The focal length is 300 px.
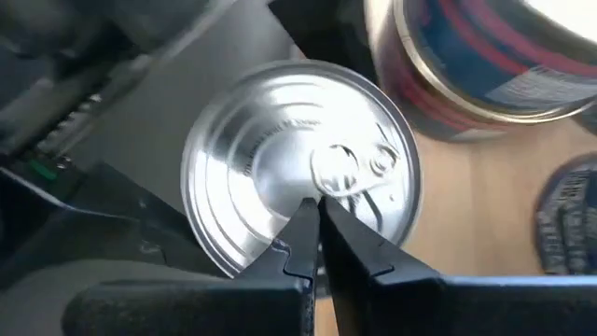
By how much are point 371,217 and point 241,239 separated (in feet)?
0.157

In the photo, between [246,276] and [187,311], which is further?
[246,276]

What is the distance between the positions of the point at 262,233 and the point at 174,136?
0.164m

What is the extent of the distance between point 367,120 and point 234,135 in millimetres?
52

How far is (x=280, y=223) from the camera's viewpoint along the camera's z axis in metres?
0.111

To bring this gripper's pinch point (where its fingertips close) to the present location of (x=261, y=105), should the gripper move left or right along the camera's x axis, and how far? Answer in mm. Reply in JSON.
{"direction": "left", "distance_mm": 24}

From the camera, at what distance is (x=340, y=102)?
0.390ft

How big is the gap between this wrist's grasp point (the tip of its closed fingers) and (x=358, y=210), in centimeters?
1.2

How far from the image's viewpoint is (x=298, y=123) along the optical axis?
117mm

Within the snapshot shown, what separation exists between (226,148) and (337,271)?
2.37 inches

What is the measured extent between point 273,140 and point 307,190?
23mm

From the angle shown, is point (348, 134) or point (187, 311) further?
point (348, 134)

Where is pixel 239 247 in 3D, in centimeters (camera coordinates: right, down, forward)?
(-2.1, 2.9, 10.9)

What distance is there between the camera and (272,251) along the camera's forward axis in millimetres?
69

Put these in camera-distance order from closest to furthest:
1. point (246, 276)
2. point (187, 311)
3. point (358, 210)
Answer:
point (187, 311)
point (246, 276)
point (358, 210)

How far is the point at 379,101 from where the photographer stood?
0.396ft

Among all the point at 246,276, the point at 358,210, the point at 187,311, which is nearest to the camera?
the point at 187,311

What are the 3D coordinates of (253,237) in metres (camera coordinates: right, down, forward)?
(-0.016, 0.025, 0.110)

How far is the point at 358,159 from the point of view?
116mm

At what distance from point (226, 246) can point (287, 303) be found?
0.079m

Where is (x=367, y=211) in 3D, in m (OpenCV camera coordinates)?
(0.026, 0.016, 0.111)

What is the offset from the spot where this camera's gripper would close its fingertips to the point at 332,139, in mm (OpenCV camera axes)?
(3, -29, 7)

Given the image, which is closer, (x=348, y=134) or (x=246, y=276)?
(x=246, y=276)

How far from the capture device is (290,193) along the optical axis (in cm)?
11.3

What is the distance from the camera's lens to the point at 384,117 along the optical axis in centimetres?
12.0

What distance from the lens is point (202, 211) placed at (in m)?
0.111
